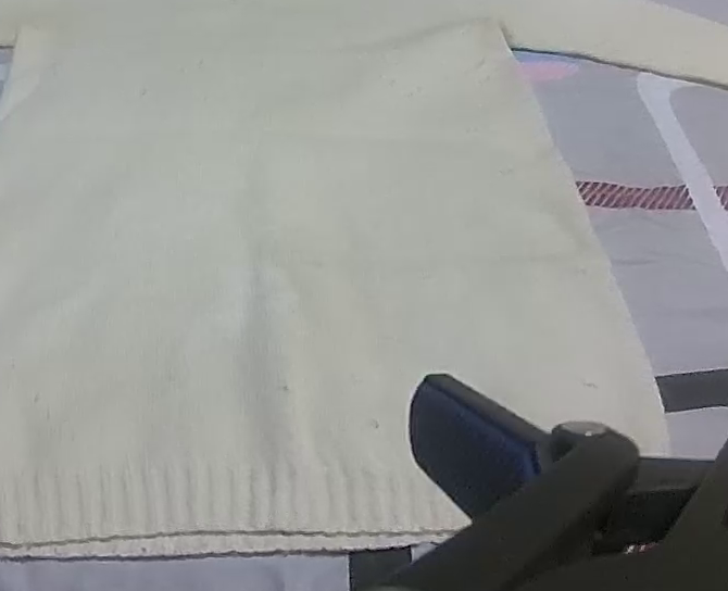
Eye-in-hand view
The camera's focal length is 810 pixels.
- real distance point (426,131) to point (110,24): 246 mm
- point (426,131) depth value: 510 mm
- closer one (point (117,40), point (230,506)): point (230,506)
